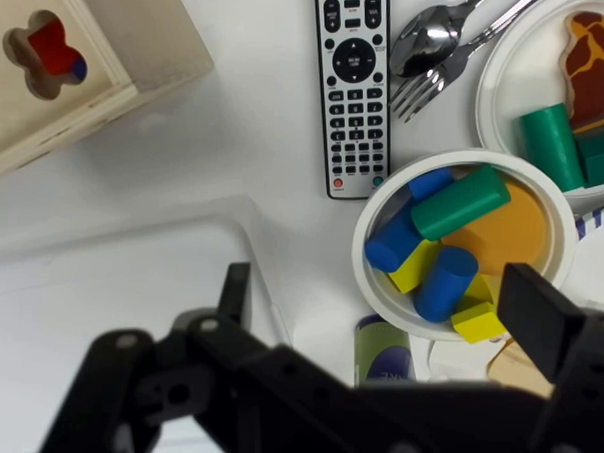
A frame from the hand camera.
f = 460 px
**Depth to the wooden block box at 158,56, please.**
The depth is 268 mm.

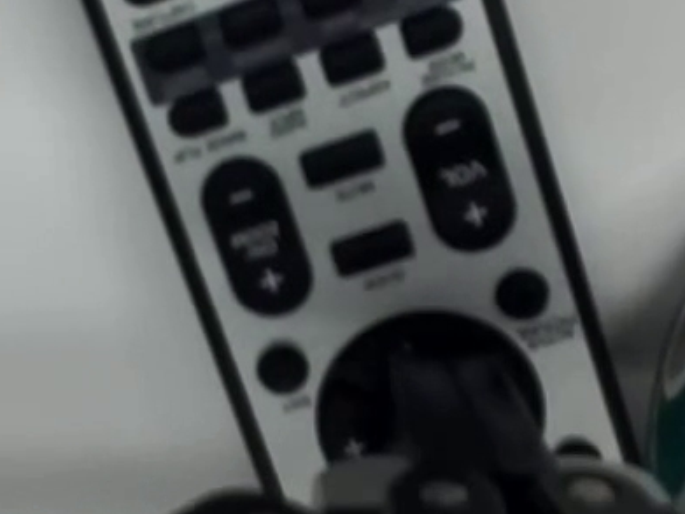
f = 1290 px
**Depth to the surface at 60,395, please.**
The depth is 195 mm.

